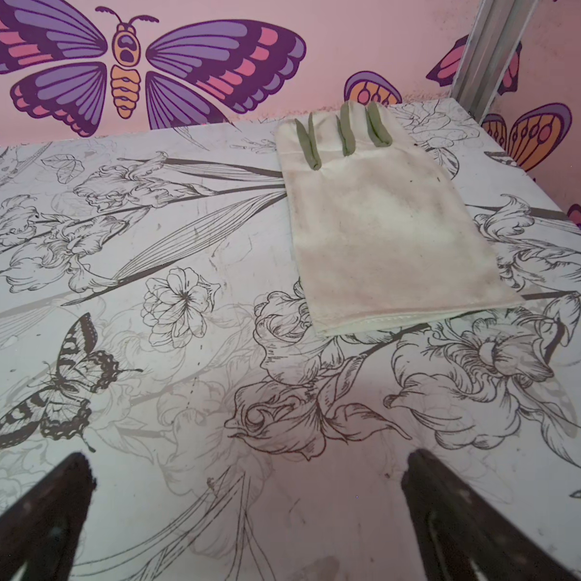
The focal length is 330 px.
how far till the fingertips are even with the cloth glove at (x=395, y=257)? Approximately 153 millimetres
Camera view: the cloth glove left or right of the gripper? Right
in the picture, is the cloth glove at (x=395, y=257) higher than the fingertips Yes
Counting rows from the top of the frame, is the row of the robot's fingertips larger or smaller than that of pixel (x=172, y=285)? Larger
